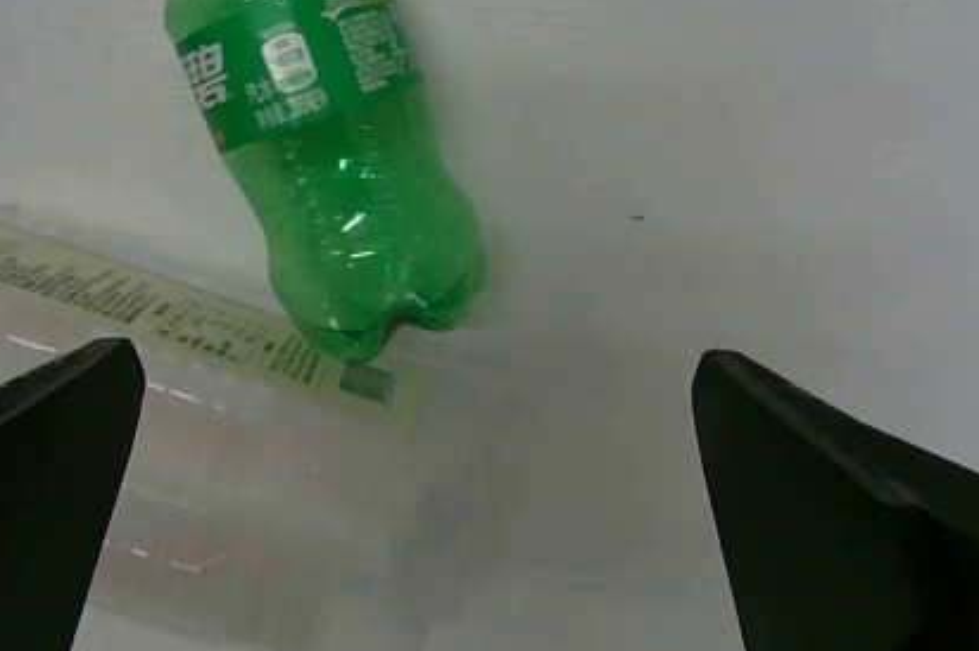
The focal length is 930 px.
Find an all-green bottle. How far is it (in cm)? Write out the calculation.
Location: (288, 34)
Edges: (196, 95), (395, 16)
Span in pixels = √((395 - 196)² + (95 - 16)²) = 214 px
Real span ≈ 5.6 cm
Depth = focal length · real span / span in pixels = 930 · 5.6 / 214 = 24.3 cm
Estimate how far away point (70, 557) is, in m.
0.125
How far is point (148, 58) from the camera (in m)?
0.288
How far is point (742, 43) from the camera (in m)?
0.289
